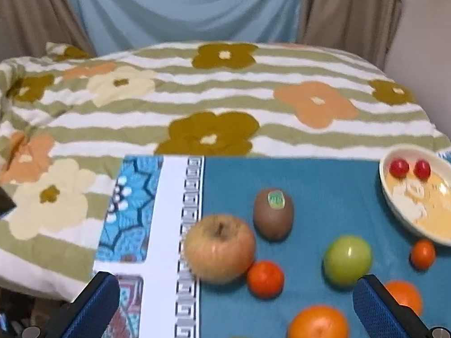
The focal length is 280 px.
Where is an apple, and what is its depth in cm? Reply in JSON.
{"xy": [218, 248], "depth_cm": 25.3}
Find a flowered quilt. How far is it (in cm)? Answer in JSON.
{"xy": [48, 128], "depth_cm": 77.5}
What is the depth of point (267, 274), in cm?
26.9
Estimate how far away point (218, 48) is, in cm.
110.8
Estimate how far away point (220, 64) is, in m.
1.033
